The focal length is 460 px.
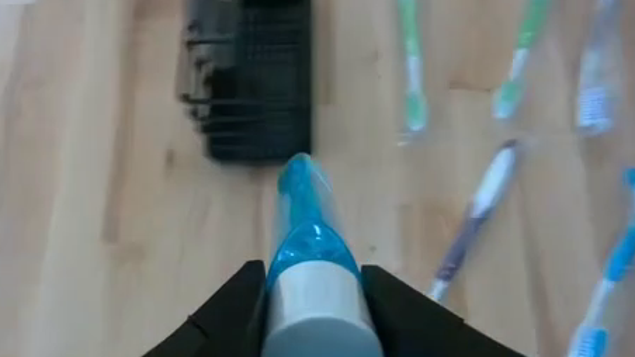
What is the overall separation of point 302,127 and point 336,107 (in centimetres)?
3.7

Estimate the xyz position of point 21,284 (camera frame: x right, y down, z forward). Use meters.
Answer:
(-0.229, 0.082, 0.324)

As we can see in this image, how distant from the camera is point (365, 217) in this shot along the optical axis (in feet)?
1.136

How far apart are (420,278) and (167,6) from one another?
1.078ft

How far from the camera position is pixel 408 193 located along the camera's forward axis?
0.353 m

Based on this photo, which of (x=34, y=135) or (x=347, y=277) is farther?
(x=34, y=135)

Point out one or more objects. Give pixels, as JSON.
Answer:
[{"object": "clear blue tube", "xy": [308, 291]}]

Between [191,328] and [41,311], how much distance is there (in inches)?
12.53

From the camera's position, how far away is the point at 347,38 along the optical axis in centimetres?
39.8

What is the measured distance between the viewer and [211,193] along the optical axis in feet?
1.163

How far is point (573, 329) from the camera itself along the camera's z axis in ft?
1.065

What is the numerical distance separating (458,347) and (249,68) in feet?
1.073

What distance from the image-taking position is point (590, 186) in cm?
35.6

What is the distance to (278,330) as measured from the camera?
78 mm

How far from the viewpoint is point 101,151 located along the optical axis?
369 millimetres

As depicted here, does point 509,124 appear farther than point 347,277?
Yes

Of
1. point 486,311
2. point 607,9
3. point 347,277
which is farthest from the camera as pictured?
point 607,9

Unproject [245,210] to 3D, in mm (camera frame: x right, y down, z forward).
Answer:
(-57, 25, 350)
